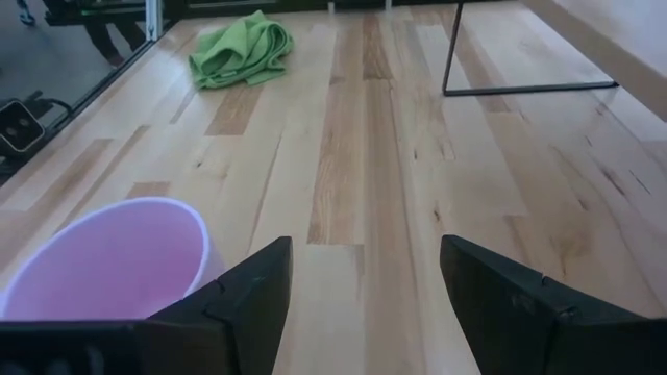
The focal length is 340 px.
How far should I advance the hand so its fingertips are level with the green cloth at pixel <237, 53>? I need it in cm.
Approx. 37.9 cm
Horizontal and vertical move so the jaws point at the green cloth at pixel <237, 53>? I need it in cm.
Left by 13.9 cm; up by 6.8 cm
